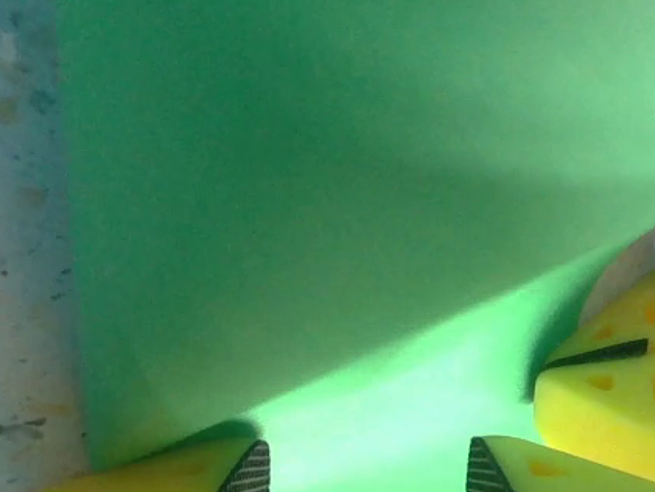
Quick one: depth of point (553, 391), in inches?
4.6 inches from the camera.

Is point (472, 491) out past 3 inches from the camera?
yes

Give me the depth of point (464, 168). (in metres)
It's about 0.088 metres away.

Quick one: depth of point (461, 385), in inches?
Around 4.4 inches.

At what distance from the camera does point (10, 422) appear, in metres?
About 0.070 metres.

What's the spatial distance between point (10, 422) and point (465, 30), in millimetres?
About 73 millimetres apart.

